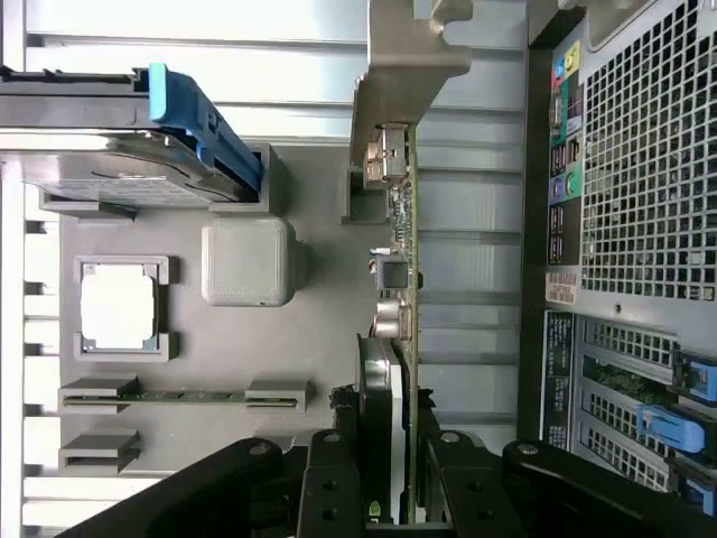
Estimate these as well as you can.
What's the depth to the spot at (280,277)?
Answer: Approximately 0.141 m.
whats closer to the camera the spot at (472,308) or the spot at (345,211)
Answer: The spot at (345,211).
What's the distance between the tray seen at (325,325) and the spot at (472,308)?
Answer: Approximately 0.096 m.
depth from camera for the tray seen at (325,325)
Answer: Approximately 0.284 m.
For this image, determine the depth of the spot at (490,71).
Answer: Approximately 0.284 m.
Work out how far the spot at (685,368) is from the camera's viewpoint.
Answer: Approximately 0.156 m.
